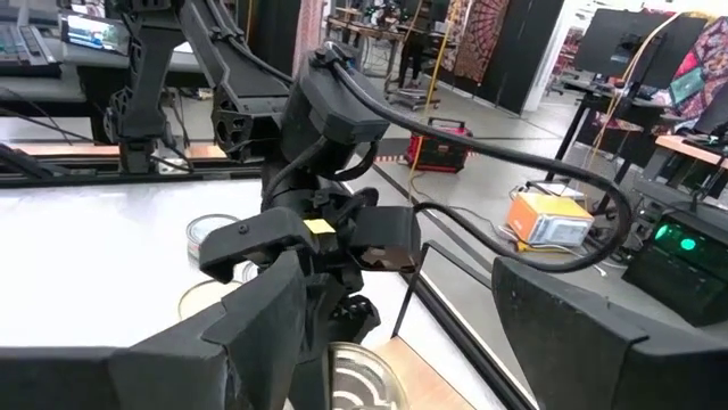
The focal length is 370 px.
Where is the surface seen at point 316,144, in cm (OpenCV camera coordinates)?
(-3.5, -4.3, 25.2)

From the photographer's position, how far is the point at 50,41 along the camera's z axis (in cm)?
100.4

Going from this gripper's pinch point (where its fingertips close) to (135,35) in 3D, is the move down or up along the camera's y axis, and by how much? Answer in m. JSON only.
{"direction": "up", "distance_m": 0.247}

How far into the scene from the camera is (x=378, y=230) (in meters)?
0.25

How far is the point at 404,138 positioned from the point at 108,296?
3.56 m

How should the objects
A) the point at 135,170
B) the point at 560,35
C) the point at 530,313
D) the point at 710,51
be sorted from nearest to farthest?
the point at 530,313 → the point at 135,170 → the point at 710,51 → the point at 560,35

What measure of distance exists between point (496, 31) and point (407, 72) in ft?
5.26

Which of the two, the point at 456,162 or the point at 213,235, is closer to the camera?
the point at 213,235

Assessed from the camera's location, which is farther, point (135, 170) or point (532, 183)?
point (532, 183)

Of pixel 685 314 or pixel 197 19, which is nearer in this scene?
pixel 197 19

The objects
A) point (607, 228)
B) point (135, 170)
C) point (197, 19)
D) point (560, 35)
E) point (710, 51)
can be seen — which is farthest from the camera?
point (560, 35)

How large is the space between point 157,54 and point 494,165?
3.47 m

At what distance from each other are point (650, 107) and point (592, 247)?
1.00 m

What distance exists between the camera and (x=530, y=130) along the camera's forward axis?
4966mm

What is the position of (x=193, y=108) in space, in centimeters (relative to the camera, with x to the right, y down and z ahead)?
(-163.2, -91.8, 341.7)

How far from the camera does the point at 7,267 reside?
0.45 m

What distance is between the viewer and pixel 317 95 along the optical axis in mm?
233

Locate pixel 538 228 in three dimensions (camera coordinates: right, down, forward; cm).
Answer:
(109.3, 13.7, 235.5)

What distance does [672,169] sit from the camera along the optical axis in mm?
2361

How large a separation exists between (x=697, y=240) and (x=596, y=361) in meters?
2.65

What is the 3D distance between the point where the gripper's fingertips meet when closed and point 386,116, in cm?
13.5

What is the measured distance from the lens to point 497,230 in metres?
2.51

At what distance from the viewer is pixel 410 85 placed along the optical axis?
523.2 centimetres

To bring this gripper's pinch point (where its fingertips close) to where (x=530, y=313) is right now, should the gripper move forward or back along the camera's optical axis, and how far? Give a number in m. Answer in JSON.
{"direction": "back", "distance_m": 0.025}

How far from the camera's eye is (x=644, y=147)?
267.6 centimetres

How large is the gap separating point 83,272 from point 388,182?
7.996 ft

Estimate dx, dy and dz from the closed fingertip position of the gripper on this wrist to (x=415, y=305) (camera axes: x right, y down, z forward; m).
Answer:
(0.058, 0.125, 0.427)
